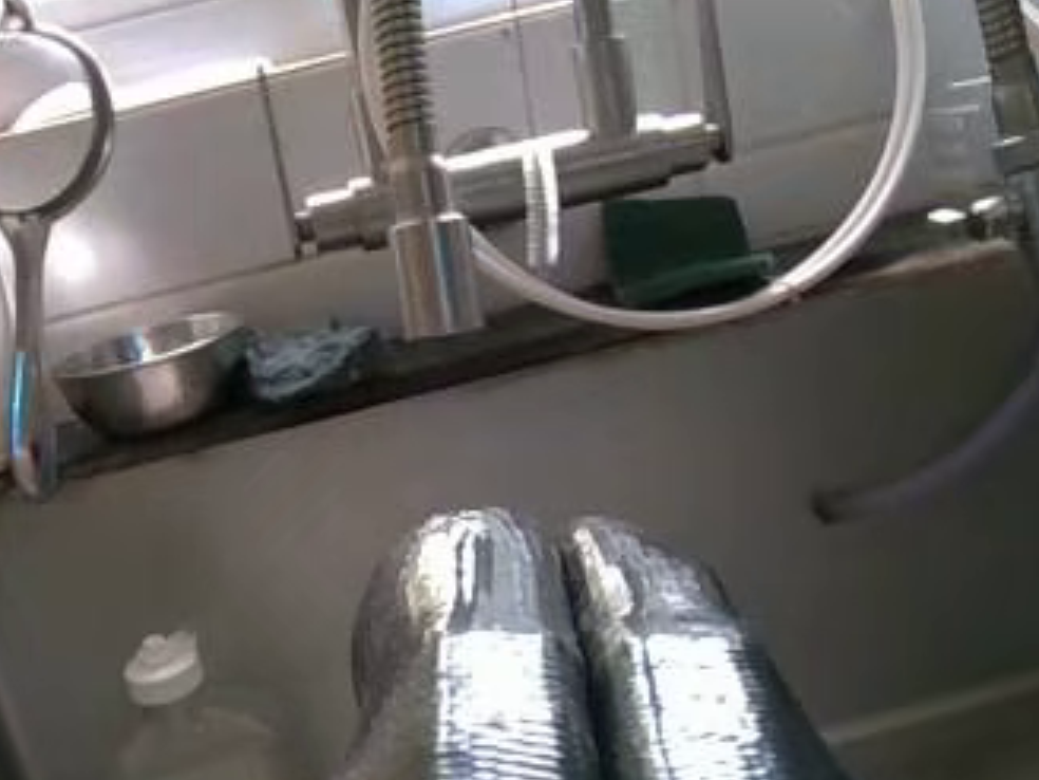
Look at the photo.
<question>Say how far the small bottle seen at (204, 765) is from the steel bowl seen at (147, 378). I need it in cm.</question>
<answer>15.9 cm</answer>
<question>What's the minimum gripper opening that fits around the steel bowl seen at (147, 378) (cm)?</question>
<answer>7.5 cm</answer>
